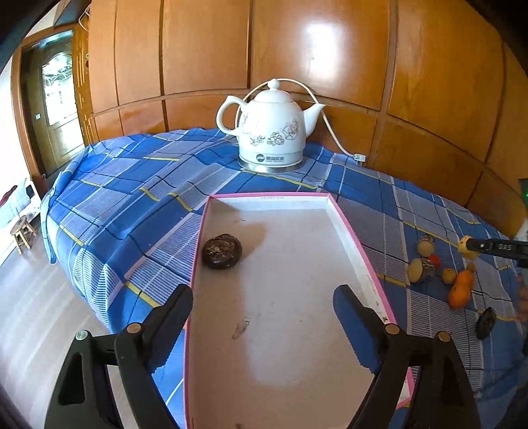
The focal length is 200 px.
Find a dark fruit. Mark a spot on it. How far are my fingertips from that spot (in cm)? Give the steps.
Where the fingertips would meet: pixel (261, 282), depth ≈ 13.1 cm
Dark fruit: pixel (222, 250), depth ≈ 21.7 cm
Forward = object depth - fingertip depth = 21.7 - 13.1 = 8.6 cm
Right of the fingertips ≈ -4.3 cm
Down from the fingertips ≈ -1.2 cm
Straight-line distance = sqrt(forward^2 + right^2 + down^2) = sqrt(8.6^2 + (-4.3)^2 + (-1.2)^2) = 9.7 cm
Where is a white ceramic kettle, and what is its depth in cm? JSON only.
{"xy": [272, 131], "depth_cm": 35.5}
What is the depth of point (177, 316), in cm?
8.5
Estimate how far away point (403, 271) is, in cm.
23.3
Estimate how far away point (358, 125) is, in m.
0.445
